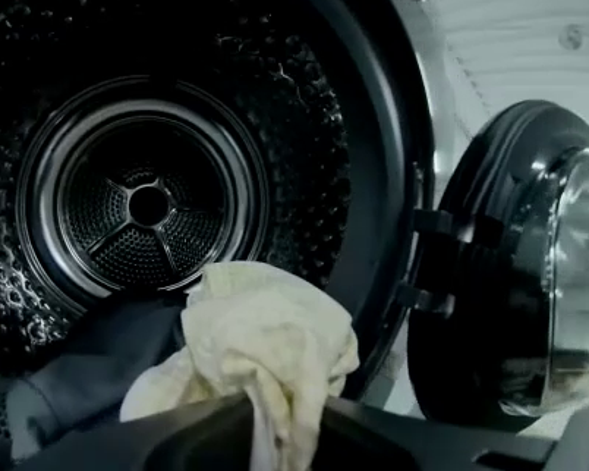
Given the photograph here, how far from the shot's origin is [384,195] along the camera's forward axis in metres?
0.181

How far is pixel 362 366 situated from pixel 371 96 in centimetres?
23.5

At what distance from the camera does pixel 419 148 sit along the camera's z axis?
18.5 cm

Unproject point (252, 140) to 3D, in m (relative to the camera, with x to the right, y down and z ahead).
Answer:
(-0.100, -0.242, 0.548)

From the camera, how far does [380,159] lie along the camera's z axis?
17.5cm

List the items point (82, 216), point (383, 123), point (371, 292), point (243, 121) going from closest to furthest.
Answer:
point (383, 123)
point (371, 292)
point (82, 216)
point (243, 121)

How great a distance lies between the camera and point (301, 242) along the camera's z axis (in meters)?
0.466

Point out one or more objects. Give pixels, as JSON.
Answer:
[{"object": "crumpled cream cloth", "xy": [262, 336]}]

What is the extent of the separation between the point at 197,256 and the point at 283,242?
8.90 inches

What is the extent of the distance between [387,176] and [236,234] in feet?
1.515

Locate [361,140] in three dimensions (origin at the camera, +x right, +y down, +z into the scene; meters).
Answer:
(0.057, -0.083, 0.188)

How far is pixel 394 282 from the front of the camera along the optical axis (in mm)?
192

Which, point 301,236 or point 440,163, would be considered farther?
point 301,236

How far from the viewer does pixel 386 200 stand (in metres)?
0.180

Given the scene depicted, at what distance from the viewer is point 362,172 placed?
0.660 ft

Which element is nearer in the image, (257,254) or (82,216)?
(82,216)

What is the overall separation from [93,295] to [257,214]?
17.79 inches

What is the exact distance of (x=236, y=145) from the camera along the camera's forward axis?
537 millimetres
